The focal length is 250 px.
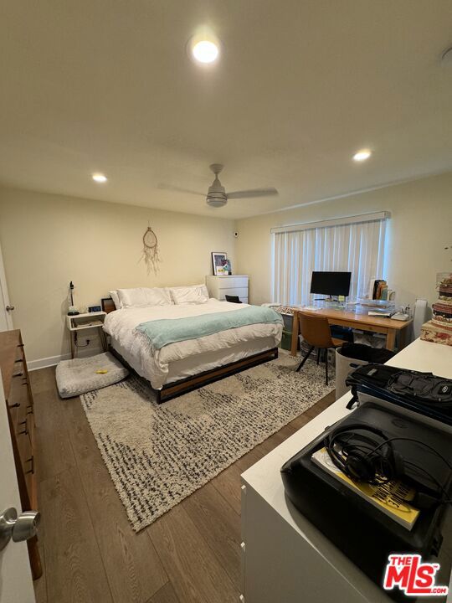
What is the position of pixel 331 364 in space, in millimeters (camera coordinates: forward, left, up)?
(3320, -1423, -856)

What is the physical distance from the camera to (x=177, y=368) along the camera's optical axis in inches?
100

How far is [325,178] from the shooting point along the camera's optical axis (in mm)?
2908

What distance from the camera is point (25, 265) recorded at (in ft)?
10.5

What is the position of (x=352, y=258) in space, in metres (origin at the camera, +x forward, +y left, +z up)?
(3.61, -1.87, 0.63)

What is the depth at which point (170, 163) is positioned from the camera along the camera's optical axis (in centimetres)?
240

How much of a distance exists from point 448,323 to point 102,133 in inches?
113

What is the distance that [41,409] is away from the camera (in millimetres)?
2412

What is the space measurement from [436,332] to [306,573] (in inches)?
69.7

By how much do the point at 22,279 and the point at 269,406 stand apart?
3.44 m

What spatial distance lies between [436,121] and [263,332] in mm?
2428

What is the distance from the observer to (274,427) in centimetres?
208

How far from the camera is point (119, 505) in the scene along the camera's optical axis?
1.46 metres

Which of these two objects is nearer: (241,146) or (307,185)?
(241,146)

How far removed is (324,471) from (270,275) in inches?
172

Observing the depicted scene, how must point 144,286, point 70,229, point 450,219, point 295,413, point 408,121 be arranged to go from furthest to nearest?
point 144,286
point 70,229
point 450,219
point 295,413
point 408,121

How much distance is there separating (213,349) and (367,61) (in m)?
2.43

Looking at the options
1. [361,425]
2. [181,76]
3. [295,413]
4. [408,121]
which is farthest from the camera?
[295,413]

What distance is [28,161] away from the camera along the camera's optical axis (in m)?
2.29

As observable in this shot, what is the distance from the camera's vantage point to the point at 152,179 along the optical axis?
2814mm

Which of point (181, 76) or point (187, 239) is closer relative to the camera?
point (181, 76)

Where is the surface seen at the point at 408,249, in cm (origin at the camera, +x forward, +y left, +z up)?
(309, -231, 65)

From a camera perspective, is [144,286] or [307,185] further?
[144,286]
